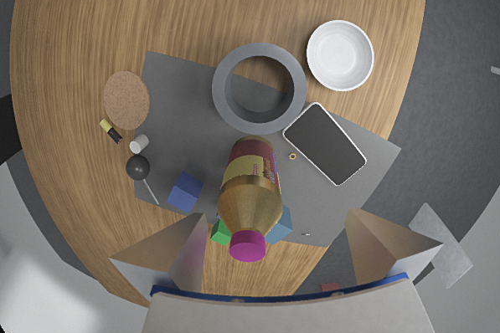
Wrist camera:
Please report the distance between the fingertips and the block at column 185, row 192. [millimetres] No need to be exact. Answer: 211 millimeters from the fingertips.
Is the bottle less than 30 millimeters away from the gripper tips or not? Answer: no
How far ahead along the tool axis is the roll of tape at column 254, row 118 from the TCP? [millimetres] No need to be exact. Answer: Looks like 153 millimeters.
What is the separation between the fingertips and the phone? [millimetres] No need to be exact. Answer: That's about 197 millimeters.
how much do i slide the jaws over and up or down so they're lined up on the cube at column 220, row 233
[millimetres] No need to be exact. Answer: Move 87 millimeters to the left and 195 millimeters down.
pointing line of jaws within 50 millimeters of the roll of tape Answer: yes
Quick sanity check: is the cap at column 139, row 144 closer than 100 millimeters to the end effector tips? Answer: no
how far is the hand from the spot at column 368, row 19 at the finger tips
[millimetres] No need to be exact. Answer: I estimate 277 millimeters.
